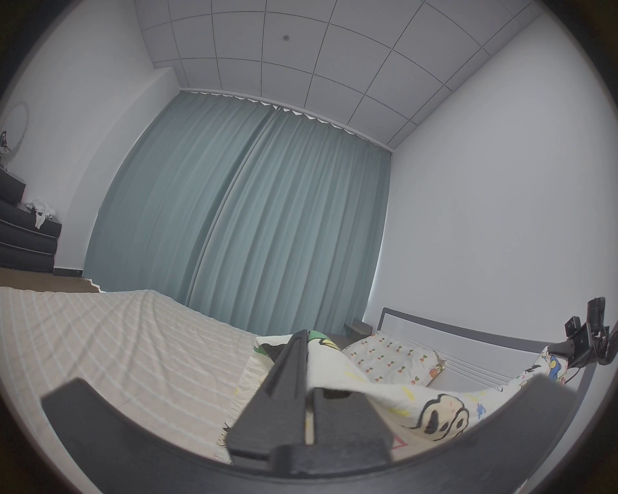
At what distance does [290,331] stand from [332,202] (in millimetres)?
1353

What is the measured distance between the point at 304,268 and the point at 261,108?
2089mm

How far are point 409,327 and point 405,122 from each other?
2186 mm

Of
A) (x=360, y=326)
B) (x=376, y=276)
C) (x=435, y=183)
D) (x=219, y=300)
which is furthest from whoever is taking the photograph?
(x=376, y=276)

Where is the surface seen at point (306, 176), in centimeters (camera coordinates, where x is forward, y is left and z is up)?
(170.3, 1.3, 74.9)

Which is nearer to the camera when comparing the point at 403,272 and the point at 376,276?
the point at 403,272

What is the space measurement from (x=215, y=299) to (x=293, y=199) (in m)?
1.204

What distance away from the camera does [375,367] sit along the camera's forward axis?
2.638 feet

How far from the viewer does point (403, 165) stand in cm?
170.5

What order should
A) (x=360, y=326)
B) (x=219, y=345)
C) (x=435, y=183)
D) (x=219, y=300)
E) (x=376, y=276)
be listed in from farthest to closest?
(x=376, y=276)
(x=360, y=326)
(x=219, y=300)
(x=435, y=183)
(x=219, y=345)

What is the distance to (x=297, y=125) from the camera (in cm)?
180.1

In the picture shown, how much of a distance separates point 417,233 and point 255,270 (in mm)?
1436

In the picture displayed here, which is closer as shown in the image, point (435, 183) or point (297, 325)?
point (435, 183)

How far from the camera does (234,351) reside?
789 millimetres

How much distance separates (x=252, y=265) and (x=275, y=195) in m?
0.712

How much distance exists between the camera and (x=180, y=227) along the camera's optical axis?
1.352m

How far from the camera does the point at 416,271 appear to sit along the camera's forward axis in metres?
1.118

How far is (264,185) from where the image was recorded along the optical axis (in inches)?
62.35

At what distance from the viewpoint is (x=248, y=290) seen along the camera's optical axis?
1414 millimetres

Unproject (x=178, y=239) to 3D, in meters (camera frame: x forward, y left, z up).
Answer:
(1.333, 1.220, 0.072)

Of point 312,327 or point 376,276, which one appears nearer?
point 312,327

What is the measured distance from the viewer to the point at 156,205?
1.319 m

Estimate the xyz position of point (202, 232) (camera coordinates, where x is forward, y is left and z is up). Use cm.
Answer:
(139.4, 98.2, 13.1)
